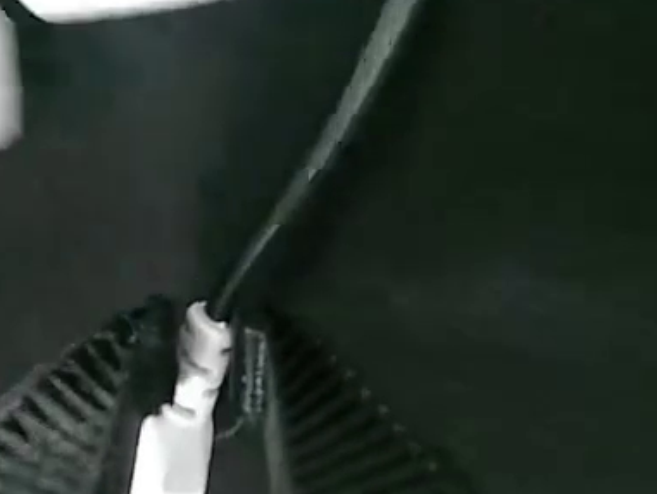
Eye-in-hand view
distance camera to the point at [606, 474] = 0.152 m.
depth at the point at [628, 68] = 0.116 m.
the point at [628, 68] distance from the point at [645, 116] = 0.008 m.
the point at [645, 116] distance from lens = 0.120 m.
